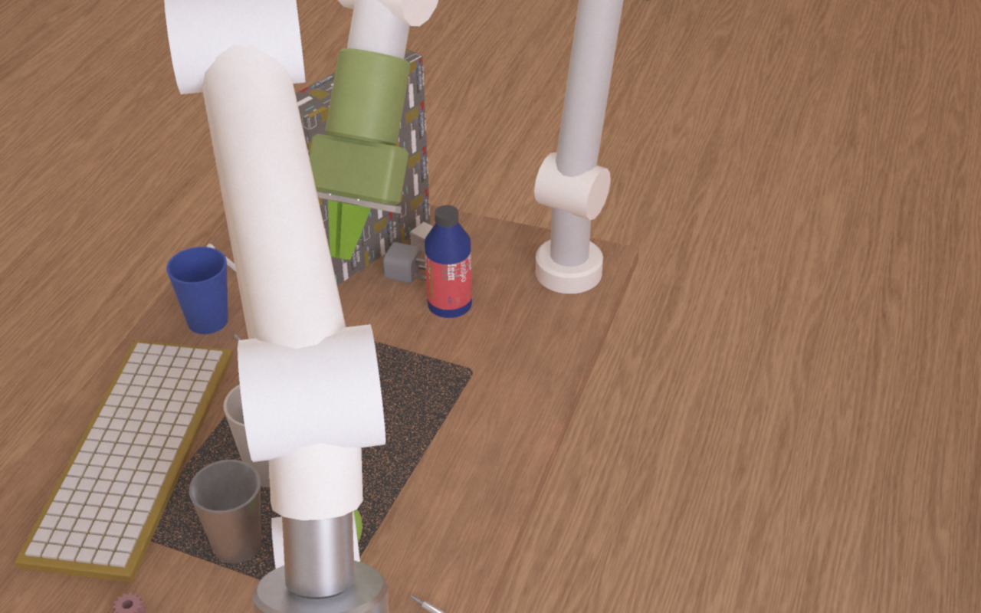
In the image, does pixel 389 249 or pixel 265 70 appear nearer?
pixel 265 70

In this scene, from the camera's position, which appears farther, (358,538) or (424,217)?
(424,217)

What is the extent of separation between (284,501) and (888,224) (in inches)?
99.96

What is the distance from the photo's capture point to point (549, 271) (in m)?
1.690

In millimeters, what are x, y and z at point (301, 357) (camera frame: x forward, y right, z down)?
(730, -109, 29)

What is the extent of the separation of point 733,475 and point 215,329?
117.1cm

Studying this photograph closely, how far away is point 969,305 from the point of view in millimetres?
2803

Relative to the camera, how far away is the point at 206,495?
1350mm

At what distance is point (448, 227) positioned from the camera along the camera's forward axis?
5.218ft

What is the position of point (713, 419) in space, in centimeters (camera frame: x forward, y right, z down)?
(254.0, 44.6, 22.6)

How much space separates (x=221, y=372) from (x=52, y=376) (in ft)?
4.000

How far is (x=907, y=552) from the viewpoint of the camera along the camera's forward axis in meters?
2.283

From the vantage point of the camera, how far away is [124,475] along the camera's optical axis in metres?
1.439

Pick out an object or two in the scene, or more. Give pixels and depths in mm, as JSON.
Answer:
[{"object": "bottle", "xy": [448, 265], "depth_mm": 1611}, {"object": "cup", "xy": [227, 493], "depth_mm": 1367}]

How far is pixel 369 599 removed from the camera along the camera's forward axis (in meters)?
0.772

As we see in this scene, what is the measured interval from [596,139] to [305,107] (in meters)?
0.363

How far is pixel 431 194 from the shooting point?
3135mm

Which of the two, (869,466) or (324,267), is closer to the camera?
(324,267)
